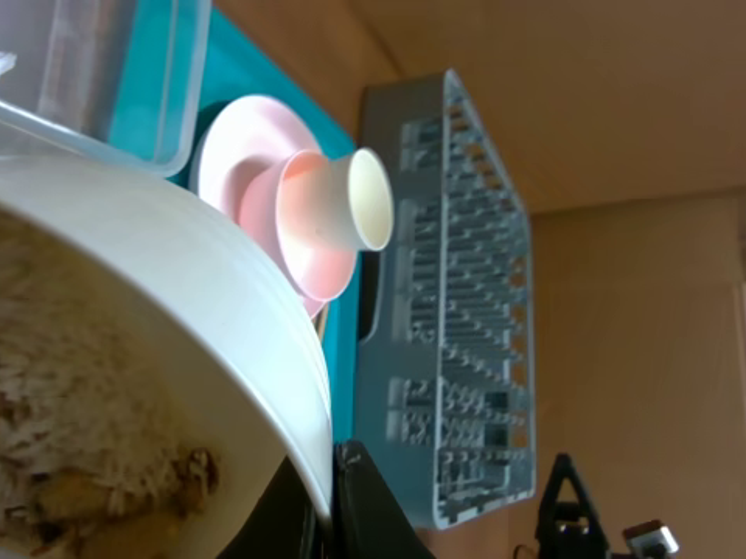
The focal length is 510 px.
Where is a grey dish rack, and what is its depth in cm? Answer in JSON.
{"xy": [429, 458], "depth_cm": 45.7}
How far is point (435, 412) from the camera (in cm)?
46.7
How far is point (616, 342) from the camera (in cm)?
107.3
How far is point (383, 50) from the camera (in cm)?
66.4
